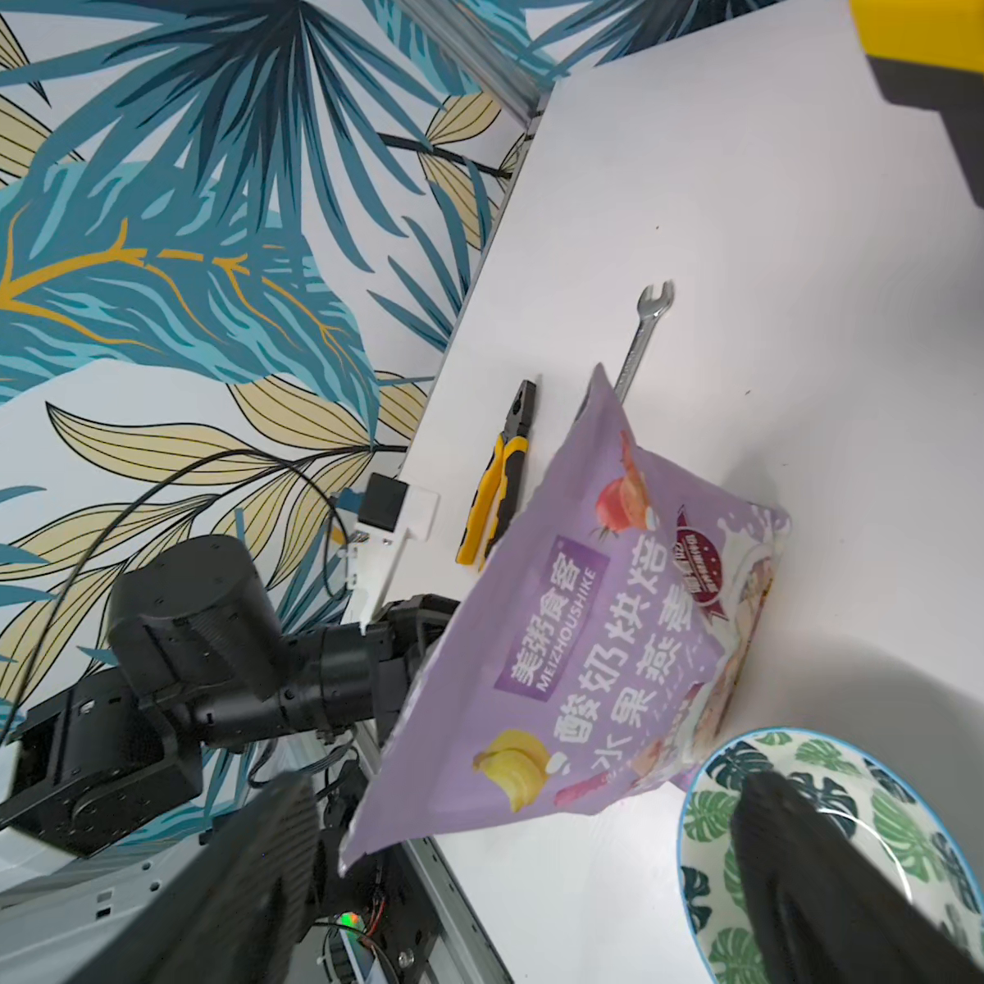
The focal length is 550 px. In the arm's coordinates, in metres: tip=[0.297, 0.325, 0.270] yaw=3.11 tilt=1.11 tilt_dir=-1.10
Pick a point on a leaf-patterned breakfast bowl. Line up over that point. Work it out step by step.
Leaf-patterned breakfast bowl: at (851, 787)
Spot straight below the gripper: (878, 782)
Gap right in the picture: about -0.016 m
Gap up in the picture: about -0.003 m
Picture right, in the arm's axes = (cos(yaw), sin(yaw)) = (cos(3.11), sin(3.11)) = (-1.000, 0.032)
Picture up, in the arm's axes = (-sin(yaw), cos(yaw)) = (-0.032, -1.000)
Move = gap right * picture right + gap up * picture up = -0.016 * (-1.000, 0.032) + (-0.003) * (-0.032, -1.000) = (0.016, 0.002) m
Target = tip + move = (0.297, 0.325) + (0.016, 0.002) = (0.313, 0.327) m
Length of the move = sqrt(0.016^2 + 0.002^2) = 0.016 m
Already lined up (within 0.02 m)? 0.016 < 0.02, so yes
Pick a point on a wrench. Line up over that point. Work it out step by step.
Wrench: at (649, 305)
Spot straight below the gripper: (878, 782)
Gap right in the picture: about -0.097 m
Gap up in the picture: about 0.322 m
Picture right, in the arm's axes = (cos(yaw), sin(yaw)) = (cos(3.11), sin(3.11)) = (-1.000, 0.032)
Picture up, in the arm's axes = (-sin(yaw), cos(yaw)) = (-0.032, -1.000)
Move = gap right * picture right + gap up * picture up = -0.097 * (-1.000, 0.032) + 0.322 * (-0.032, -1.000) = (0.087, -0.325) m
Target = tip + move = (0.297, 0.325) + (0.087, -0.325) = (0.384, 0.000) m
Length of the move = sqrt(0.087^2 + (-0.325)^2) = 0.336 m
Already lined up (within 0.02 m)? 0.336 >= 0.02, so no
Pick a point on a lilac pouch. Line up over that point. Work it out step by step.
Lilac pouch: at (572, 688)
Spot straight below the gripper: (878, 782)
Gap right in the picture: about -0.065 m
Gap up in the picture: about 0.030 m
Picture right, in the arm's axes = (cos(yaw), sin(yaw)) = (cos(3.11), sin(3.11)) = (-1.000, 0.032)
Picture up, in the arm's axes = (-sin(yaw), cos(yaw)) = (-0.032, -1.000)
Move = gap right * picture right + gap up * picture up = -0.065 * (-1.000, 0.032) + 0.030 * (-0.032, -1.000) = (0.064, -0.032) m
Target = tip + move = (0.297, 0.325) + (0.064, -0.032) = (0.361, 0.293) m
Length of the move = sqrt(0.064^2 + (-0.032)^2) = 0.072 m
Already lined up (within 0.02 m)? 0.072 >= 0.02, so no
